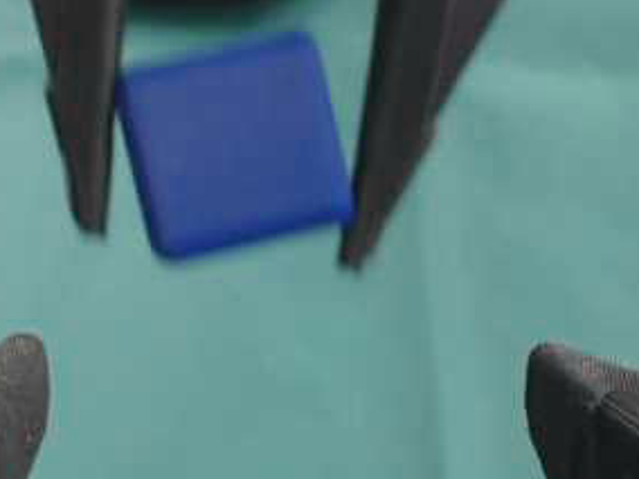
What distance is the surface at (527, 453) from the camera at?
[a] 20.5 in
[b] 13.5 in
[a]
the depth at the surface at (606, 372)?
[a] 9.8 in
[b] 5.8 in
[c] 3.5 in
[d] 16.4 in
[b]
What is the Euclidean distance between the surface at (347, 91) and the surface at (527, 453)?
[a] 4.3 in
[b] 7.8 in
[b]
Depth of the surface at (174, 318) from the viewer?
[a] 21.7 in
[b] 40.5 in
[a]
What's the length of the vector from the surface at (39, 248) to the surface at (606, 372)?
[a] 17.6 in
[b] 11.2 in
[a]
